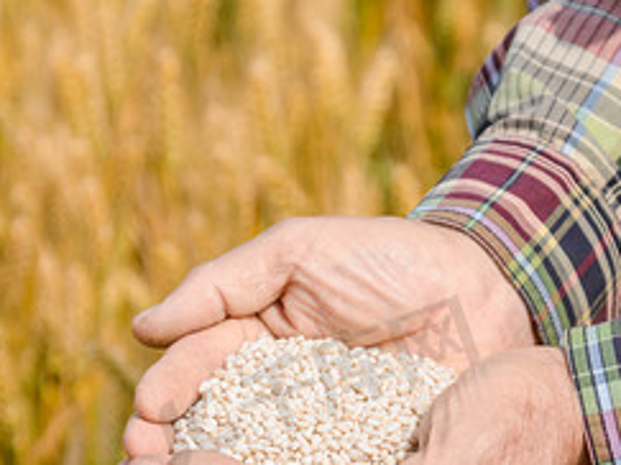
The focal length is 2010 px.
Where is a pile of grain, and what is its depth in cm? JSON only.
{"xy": [313, 407], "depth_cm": 75.0}
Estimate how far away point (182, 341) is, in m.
0.757
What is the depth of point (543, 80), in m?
0.741
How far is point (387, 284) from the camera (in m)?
0.741
